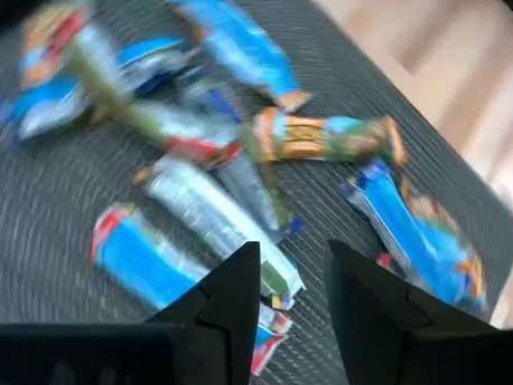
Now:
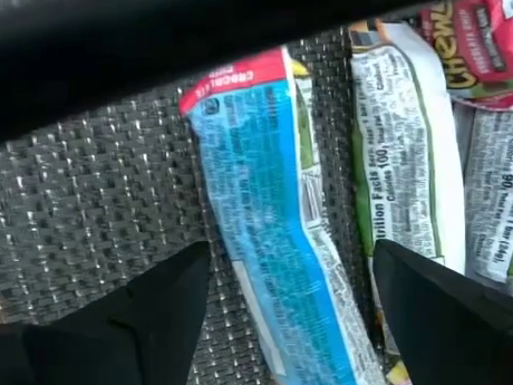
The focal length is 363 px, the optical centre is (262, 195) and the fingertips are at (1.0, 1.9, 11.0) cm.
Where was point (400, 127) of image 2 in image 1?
[190, 200]
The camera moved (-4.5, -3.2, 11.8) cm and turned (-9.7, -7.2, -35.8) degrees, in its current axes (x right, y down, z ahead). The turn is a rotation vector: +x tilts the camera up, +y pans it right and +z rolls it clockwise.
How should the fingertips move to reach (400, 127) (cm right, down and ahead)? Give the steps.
Same point in image 1: (190, 200)
Lens distortion: small
Without the rotation = (190, 200) rotated by (9.7, 7.2, 35.8) degrees = (262, 113)
Shift in x = 262 - 400 = -138 px
Pixels from centre = 262 - 262 = 0 px
Depth = (focal length × move right - pixels from centre × move ahead) / shift = (363 × (-4.5) - 0 × 11.8) / (-138) = (-1633.5 - 0) / (-138) = -1633.5 / (-138) = 11.8 cm
Right of the camera = (x - centre x) × depth / focal length = (400 - 262) × 11.8 / 363 = 4.5 cm
Down from the camera = (y - centre y) × depth / focal length = (127 - 195) × 11.8 / 363 = -2.2 cm
Offset = (right, down, depth) - fingertips = (4.5, -2.2, 11.8) - (1.0, 1.9, 11.0) = (3.5, -4.1, 0.8) cm
Between the fingers? no
